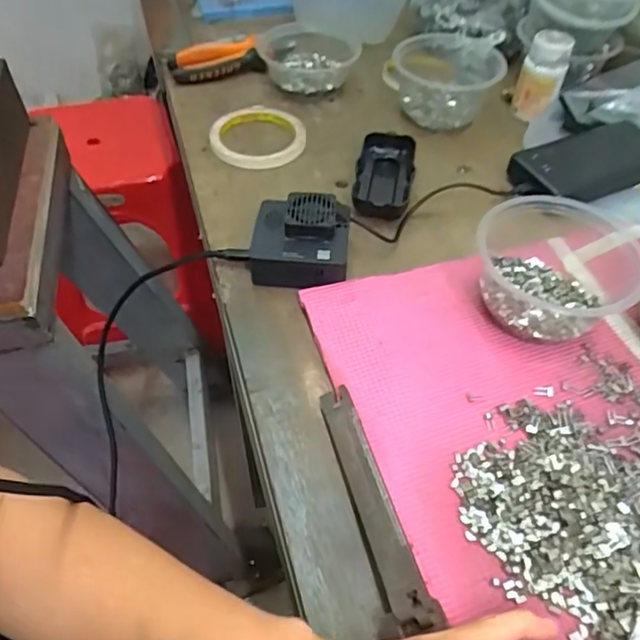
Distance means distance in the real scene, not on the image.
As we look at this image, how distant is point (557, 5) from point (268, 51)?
32.8 centimetres

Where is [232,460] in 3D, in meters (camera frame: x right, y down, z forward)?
(-0.184, 0.296, 1.188)

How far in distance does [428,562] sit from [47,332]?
40.4 centimetres

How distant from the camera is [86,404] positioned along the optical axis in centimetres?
61.1

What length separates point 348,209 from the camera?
47.4 cm

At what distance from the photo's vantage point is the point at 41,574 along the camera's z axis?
0.285 meters

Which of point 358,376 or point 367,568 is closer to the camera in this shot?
point 367,568

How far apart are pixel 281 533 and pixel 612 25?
23.44 inches

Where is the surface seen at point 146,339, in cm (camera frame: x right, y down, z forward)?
(-31.9, 3.5, 103.1)

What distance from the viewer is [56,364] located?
0.562 meters

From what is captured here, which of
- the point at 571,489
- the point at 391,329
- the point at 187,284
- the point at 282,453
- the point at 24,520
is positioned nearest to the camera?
the point at 24,520

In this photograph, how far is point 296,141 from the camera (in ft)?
1.879

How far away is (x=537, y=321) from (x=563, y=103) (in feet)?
1.091

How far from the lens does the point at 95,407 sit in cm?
61.6

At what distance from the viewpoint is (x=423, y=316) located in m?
0.426

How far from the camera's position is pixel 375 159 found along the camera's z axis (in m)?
0.564

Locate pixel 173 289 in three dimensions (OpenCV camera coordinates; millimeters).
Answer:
(-288, -61, 1107)

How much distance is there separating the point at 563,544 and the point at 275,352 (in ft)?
0.741

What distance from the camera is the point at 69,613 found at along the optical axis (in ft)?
0.928

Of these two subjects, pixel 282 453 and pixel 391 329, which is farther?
pixel 391 329

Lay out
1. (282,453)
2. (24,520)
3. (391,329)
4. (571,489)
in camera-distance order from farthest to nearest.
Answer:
(391,329), (282,453), (571,489), (24,520)

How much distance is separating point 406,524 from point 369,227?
0.256 meters

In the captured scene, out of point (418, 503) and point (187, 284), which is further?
point (187, 284)
